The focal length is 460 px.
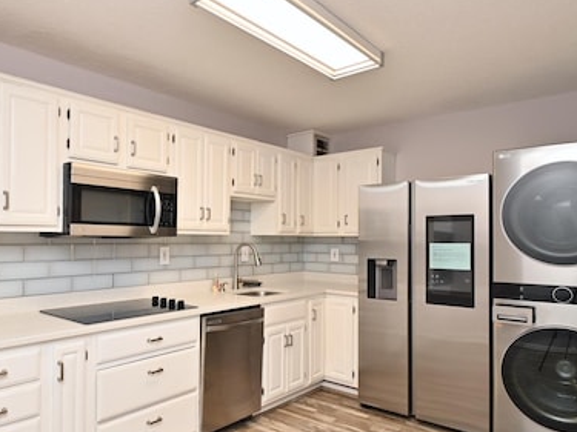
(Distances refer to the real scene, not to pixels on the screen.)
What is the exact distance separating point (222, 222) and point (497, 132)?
240 cm

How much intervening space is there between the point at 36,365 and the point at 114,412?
1.84ft

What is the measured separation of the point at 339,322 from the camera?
412 centimetres

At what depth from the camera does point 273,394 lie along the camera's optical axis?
3.54m

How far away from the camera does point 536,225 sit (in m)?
3.04

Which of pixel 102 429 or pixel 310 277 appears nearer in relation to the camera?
pixel 102 429

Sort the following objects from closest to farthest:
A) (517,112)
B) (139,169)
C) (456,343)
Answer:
1. (139,169)
2. (456,343)
3. (517,112)

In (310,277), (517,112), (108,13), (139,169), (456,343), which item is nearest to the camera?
(108,13)

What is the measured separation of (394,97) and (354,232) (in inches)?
51.2

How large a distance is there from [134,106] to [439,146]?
2.70m

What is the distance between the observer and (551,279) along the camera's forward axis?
2.99m

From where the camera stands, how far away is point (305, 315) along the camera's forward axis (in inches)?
155

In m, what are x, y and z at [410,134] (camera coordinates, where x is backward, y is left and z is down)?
(-4.51, -1.09, -0.76)

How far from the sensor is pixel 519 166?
10.1 ft

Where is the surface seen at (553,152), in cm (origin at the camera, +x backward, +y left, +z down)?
(-299, -152, -37)

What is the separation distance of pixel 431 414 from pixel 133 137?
2880 millimetres

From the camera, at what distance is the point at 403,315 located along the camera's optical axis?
363 cm

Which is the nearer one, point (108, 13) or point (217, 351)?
point (108, 13)

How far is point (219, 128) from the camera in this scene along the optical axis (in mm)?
4045

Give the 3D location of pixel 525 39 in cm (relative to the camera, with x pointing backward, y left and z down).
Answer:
(-279, -128, -98)

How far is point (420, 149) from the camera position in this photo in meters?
4.44

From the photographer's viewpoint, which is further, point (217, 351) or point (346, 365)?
point (346, 365)

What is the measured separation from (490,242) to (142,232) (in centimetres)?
230
